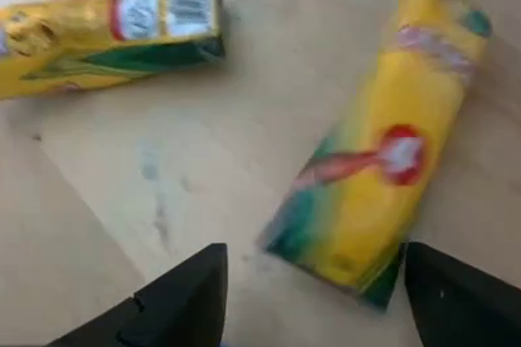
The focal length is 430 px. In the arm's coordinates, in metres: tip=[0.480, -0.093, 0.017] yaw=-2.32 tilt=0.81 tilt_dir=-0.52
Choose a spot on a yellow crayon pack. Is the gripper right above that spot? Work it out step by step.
Yellow crayon pack: pixel (85, 41)
Spot straight below the gripper: (315, 258)
Gap right in the image ≈ -0.072 m
Gap up in the image ≈ 0.073 m
Image right, in the arm's axes = (cos(yaw), sin(yaw)) = (cos(-2.32), sin(-2.32)) = (-0.681, -0.732)
Image up, in the arm's axes = (-sin(yaw), cos(yaw)) = (0.732, -0.681)
Move = gap right × image right + gap up × image up = -0.072 × (-0.681, -0.732) + 0.073 × (0.732, -0.681) = (0.102, 0.003) m
New position = tip + move = (0.480, -0.093) + (0.102, 0.003) = (0.582, -0.090) m
Distance to move = √(0.102² + 0.003²) = 0.102 m
Lined up (within 0.02 m)? 0.102 ≥ 0.02, so no
